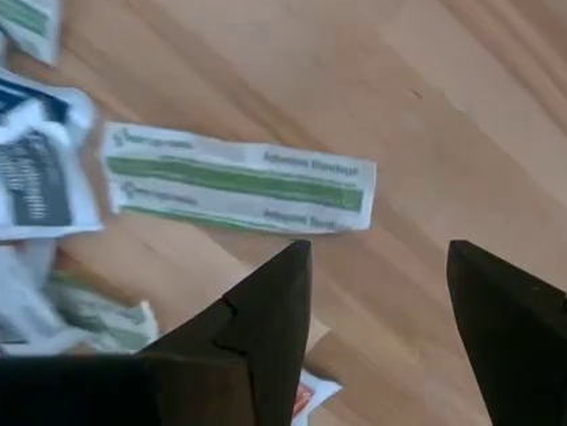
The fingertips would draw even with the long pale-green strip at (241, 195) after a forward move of 3.8 centimeters.
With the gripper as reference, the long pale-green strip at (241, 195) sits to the left.
